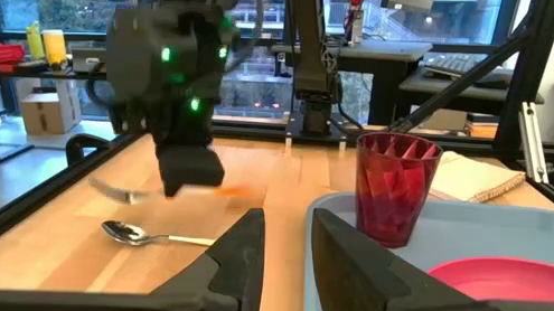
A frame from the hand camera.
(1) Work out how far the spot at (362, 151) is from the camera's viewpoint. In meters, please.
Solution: The camera is separated from the spot at (362, 151) by 0.406 metres.
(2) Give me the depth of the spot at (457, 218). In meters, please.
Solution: The distance from the camera to the spot at (457, 218) is 0.487 metres.
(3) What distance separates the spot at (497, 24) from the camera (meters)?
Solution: The spot at (497, 24) is at a depth of 3.341 metres.
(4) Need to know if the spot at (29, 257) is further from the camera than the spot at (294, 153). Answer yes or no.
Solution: No.
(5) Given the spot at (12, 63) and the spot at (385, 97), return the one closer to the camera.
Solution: In the depth comparison of the spot at (12, 63) and the spot at (385, 97), the closer one is the spot at (385, 97).
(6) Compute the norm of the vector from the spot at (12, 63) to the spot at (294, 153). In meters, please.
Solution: The 3D distance between the spot at (12, 63) and the spot at (294, 153) comes to 2.136 metres.
